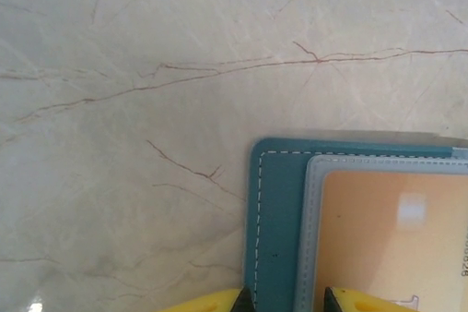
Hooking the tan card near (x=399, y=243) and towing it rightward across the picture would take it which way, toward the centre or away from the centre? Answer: Away from the centre.
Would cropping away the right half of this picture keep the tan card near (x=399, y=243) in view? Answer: No.
